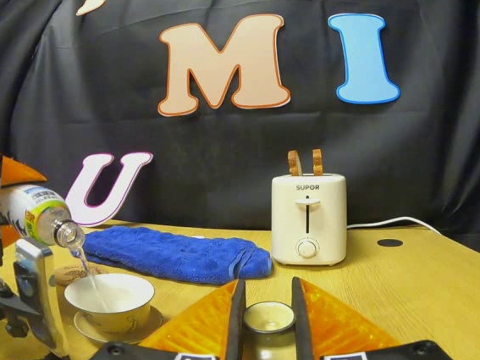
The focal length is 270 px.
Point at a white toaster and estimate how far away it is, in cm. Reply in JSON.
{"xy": [307, 195], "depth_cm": 42.5}
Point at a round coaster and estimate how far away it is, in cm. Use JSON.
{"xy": [81, 322], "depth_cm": 17.7}
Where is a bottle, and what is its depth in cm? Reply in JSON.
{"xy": [47, 218], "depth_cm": 17.8}
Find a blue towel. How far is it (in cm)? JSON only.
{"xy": [160, 254], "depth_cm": 40.9}
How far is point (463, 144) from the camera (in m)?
0.583
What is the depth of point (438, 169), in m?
0.619
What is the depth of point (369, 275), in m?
0.371
